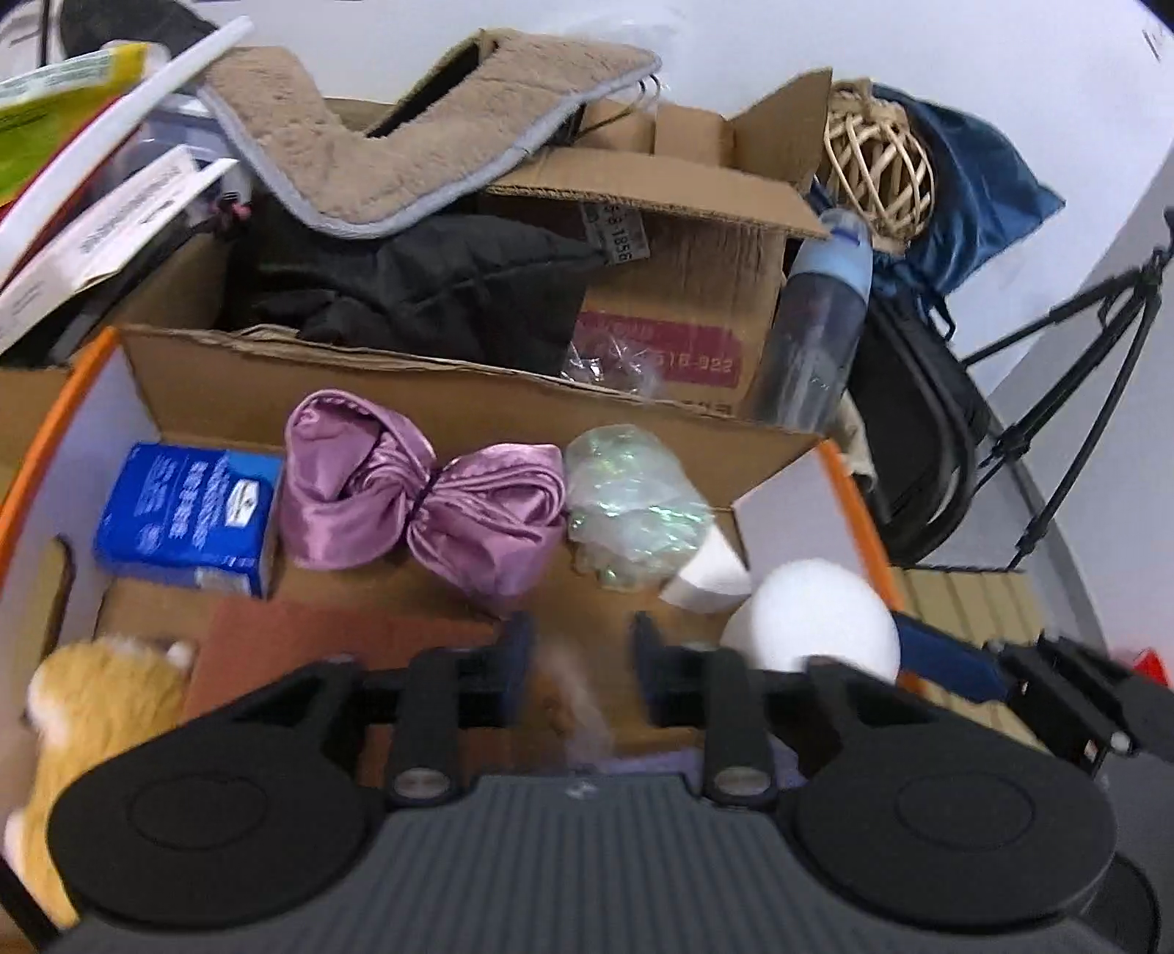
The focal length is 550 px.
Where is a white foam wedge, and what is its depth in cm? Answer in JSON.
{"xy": [708, 577], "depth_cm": 23.2}
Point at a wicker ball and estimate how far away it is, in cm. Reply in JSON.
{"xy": [877, 169], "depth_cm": 47.0}
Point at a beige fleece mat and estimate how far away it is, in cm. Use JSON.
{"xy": [412, 139], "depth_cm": 24.6}
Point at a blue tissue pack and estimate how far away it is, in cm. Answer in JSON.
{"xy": [187, 517], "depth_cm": 15.9}
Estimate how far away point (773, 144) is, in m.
0.38
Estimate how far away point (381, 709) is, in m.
0.09
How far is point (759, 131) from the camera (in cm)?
40.9
